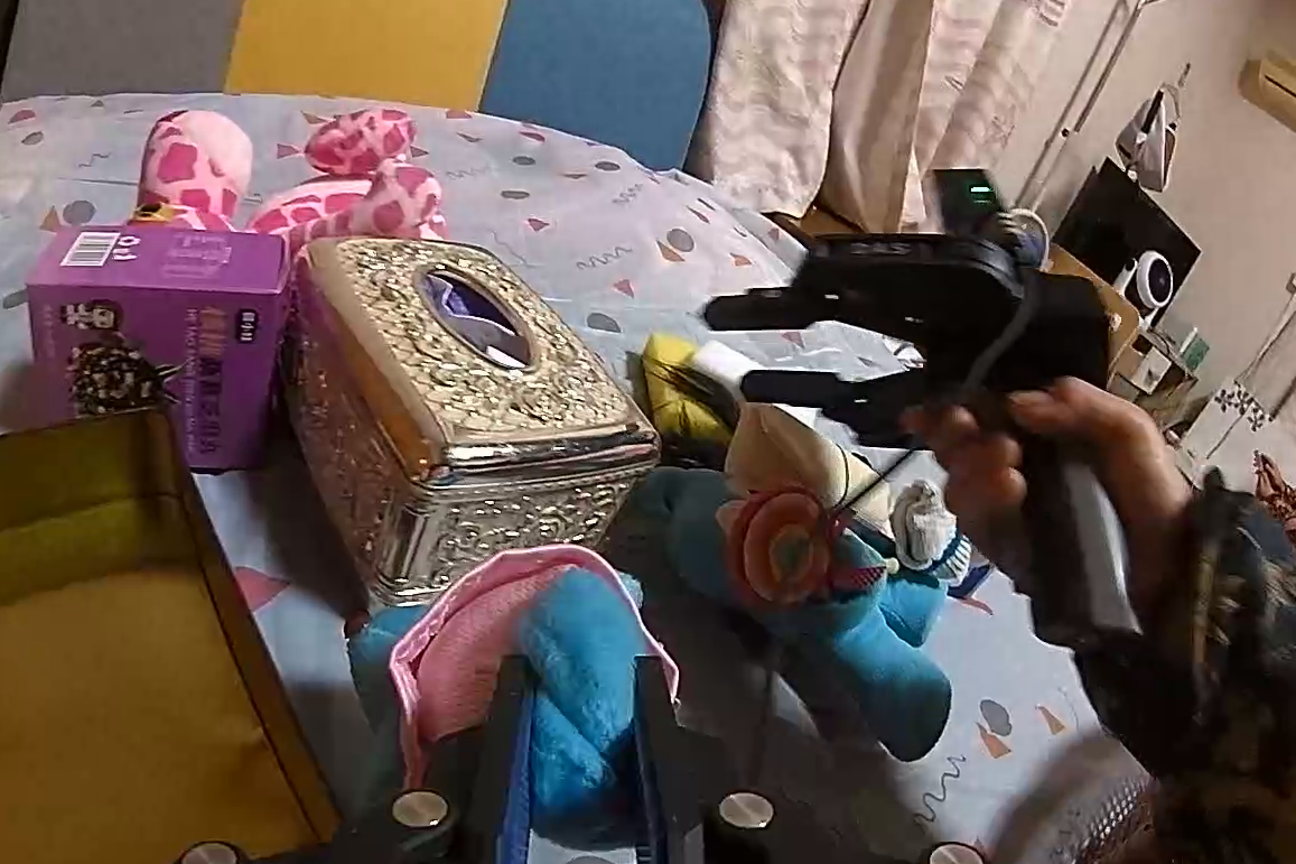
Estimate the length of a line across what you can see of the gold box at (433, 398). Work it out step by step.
True size ≈ 13.5 cm
Endpoints: (301, 441), (589, 348)
Size in pixels = √((589 - 301)² + (441 - 348)²) = 303 px
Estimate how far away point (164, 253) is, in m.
0.249
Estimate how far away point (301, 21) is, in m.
0.735
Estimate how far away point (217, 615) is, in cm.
25.2
